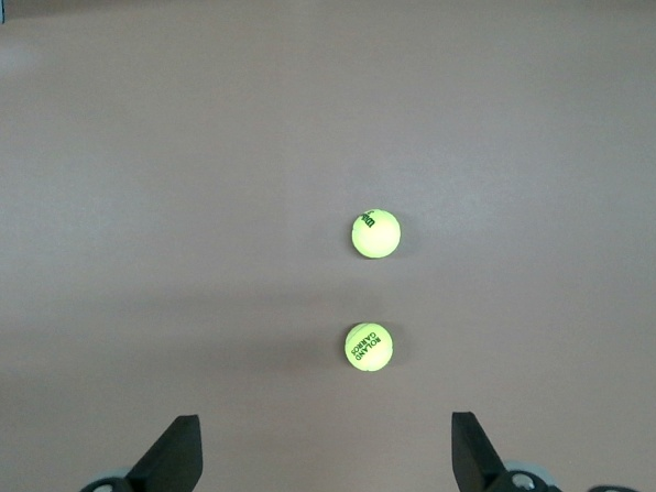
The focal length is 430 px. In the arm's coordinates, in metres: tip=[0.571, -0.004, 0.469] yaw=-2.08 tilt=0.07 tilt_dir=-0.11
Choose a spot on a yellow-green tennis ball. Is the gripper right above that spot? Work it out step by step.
Yellow-green tennis ball: pixel (375, 228)
Where the gripper would land: (353, 289)
Gap right in the image: about 0.032 m
Gap up in the image: about 0.089 m
Image right, in the arm's axes = (cos(yaw), sin(yaw)) = (cos(-2.08), sin(-2.08)) = (-0.487, -0.873)
Image up, in the arm's axes = (-sin(yaw), cos(yaw)) = (0.873, -0.487)
Move = gap right * image right + gap up * image up = 0.032 * (-0.487, -0.873) + 0.089 * (0.873, -0.487) = (0.062, -0.071) m
Target = tip + move = (0.571, -0.004) + (0.062, -0.071) = (0.633, -0.075) m
Length of the move = sqrt(0.062^2 + (-0.071)^2) = 0.094 m
Lined up (within 0.02 m)? 0.094 >= 0.02, so no
